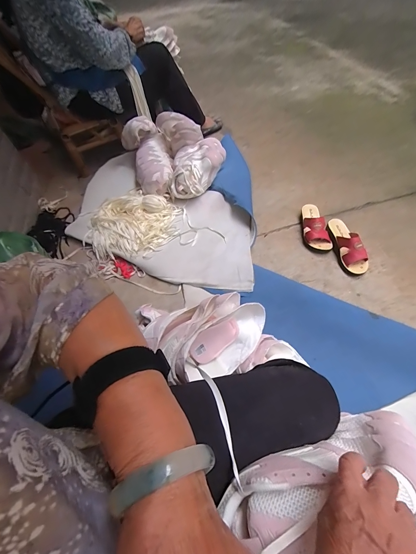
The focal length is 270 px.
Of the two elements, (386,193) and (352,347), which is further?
(386,193)

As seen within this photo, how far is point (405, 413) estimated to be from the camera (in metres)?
0.670

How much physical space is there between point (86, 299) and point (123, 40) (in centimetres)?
113.1

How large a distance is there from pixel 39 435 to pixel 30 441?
0.013 metres

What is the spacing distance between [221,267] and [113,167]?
75.6 cm

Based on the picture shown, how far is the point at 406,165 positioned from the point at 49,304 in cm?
147.7

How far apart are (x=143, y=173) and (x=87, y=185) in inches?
13.38

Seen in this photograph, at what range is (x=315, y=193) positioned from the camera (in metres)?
1.114

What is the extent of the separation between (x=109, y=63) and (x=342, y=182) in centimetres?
98.9

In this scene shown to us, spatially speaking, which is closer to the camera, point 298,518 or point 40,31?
point 298,518

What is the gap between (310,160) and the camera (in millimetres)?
1223

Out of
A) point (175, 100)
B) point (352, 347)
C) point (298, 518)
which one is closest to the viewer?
point (298, 518)

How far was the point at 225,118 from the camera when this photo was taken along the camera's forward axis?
145.5 cm

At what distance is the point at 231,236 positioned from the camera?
1.002 m

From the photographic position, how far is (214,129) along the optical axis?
4.665 feet

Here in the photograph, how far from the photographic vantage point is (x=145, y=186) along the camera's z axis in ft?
3.544

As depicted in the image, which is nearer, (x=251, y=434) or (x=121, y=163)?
(x=251, y=434)

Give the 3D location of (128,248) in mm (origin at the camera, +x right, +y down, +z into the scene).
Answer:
(-298, -107, 1013)

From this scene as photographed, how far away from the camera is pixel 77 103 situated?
1.047 metres

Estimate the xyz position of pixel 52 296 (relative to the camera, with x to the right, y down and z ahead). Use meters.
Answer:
(-0.121, 0.015, 0.211)

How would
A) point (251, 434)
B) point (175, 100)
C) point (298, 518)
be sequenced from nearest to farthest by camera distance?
point (298, 518)
point (251, 434)
point (175, 100)

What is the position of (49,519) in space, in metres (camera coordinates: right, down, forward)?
(-0.088, 0.134, 0.150)

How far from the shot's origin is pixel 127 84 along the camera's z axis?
1.044 meters
